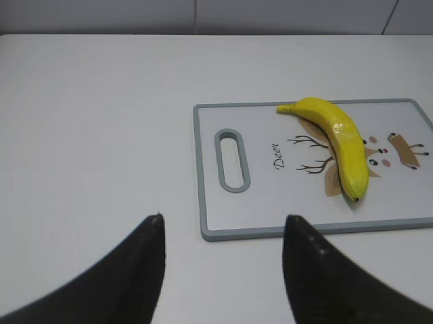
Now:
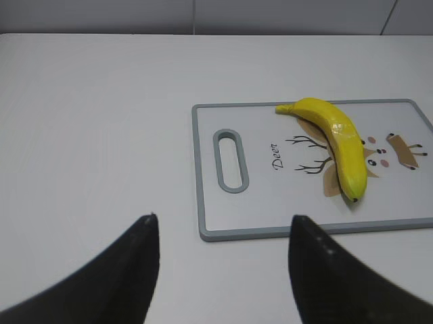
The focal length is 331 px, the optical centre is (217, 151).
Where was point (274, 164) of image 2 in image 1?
[275, 164]
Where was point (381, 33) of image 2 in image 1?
[382, 33]
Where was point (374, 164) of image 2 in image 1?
[375, 163]
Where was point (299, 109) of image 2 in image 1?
[300, 109]
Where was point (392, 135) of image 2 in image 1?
[393, 135]
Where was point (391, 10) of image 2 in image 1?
[392, 10]
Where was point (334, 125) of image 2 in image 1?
[335, 125]
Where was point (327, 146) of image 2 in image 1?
[328, 146]
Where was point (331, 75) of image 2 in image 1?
[332, 75]
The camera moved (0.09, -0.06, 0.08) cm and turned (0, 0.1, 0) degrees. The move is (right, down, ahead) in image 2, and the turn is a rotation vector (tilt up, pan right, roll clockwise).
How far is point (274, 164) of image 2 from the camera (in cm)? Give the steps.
Match in image 1: (275, 164)
Lens distortion: small
Without the rotation = (275, 164) rotated by (0, -0.1, 0) degrees = (274, 164)
Parallax in x = 274 - 274 = 0 px, too small to triangulate
Estimated depth ≈ 44.7 cm
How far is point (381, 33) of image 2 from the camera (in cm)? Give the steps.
Match in image 1: (382, 33)
Lens distortion: small
Without the rotation = (382, 33) rotated by (0, -0.1, 0) degrees = (381, 33)
Parallax in x = 381 - 381 = 0 px, too small to triangulate
Estimated depth ≈ 69.3 cm
